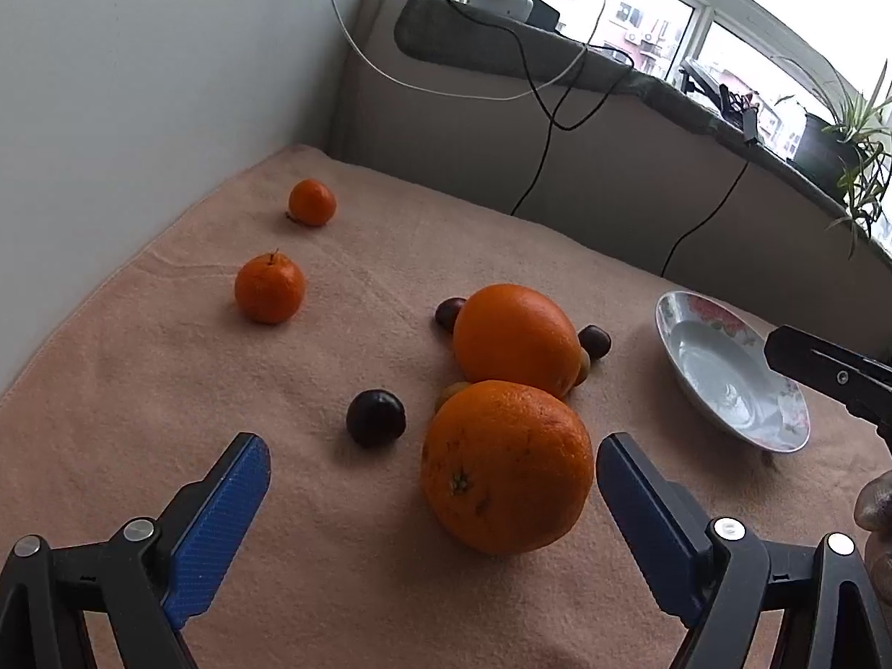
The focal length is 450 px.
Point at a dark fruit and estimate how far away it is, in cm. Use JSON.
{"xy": [374, 419], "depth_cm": 19.1}
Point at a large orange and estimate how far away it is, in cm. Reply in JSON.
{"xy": [506, 455], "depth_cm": 14.5}
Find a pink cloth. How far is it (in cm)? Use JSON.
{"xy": [351, 637], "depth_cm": 12.9}
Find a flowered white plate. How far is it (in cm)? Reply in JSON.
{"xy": [715, 351], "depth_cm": 34.6}
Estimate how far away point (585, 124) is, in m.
0.49
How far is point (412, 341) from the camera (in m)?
0.26
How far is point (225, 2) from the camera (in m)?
0.21
